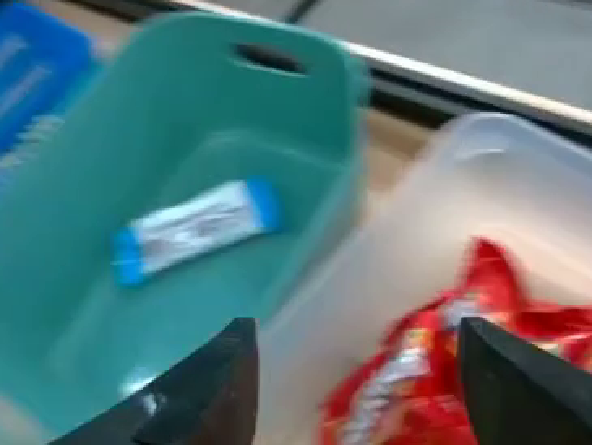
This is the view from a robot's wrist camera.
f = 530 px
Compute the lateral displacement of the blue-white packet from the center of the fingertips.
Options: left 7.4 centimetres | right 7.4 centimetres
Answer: left 7.4 centimetres
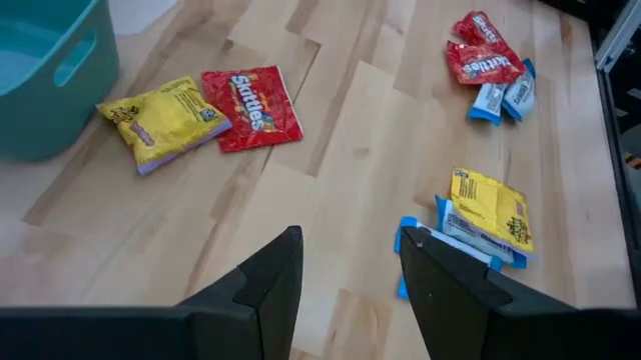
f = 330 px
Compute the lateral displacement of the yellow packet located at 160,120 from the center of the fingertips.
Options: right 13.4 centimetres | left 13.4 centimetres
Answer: left 13.4 centimetres
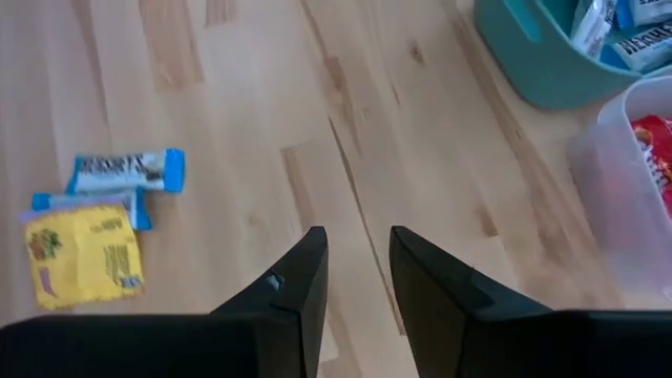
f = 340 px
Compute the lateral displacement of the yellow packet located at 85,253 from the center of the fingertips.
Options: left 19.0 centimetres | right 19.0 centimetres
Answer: left 19.0 centimetres
